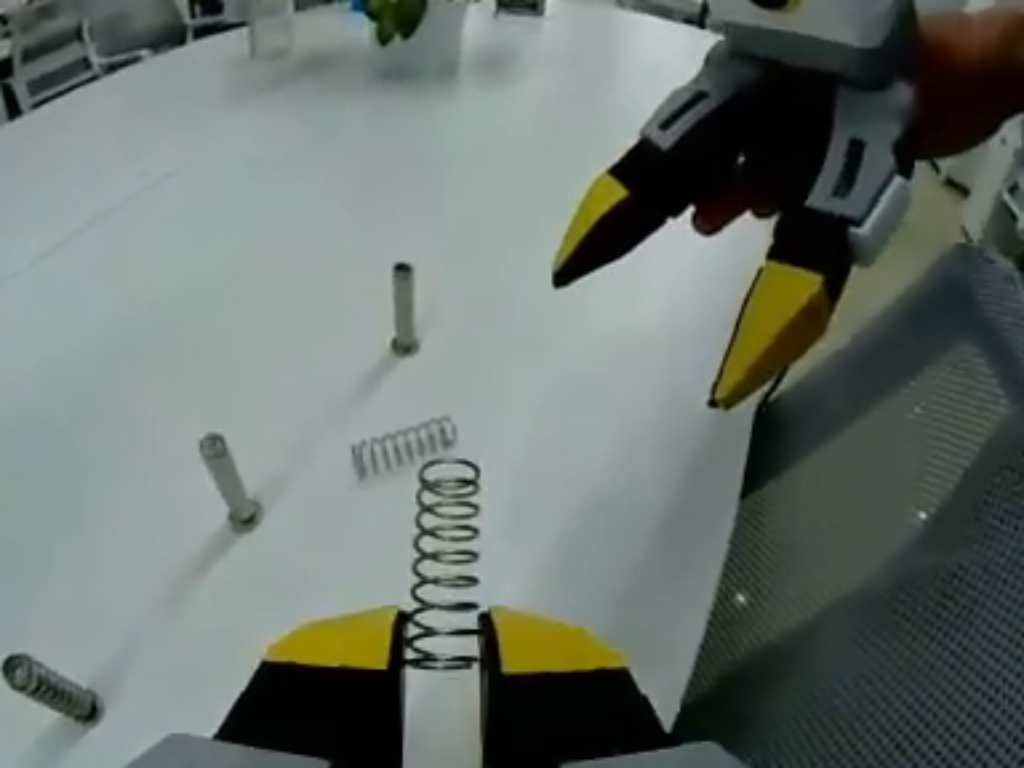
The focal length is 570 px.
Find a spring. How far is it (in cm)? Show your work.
Pixel: (404, 446)
Endpoints: (352, 463), (453, 429)
Size in the image = sqrt((453 - 352)^2 + (463 - 429)^2) = 107 px
Physical size ≈ 5.5 cm
Depth = focal length * physical size / size in the image = 570 * 5.5 / 107 = 29.3 cm
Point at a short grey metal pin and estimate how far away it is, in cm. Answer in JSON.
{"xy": [244, 513], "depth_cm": 24.2}
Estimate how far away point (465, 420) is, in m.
0.302
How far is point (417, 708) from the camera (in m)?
0.192
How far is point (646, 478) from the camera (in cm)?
27.6
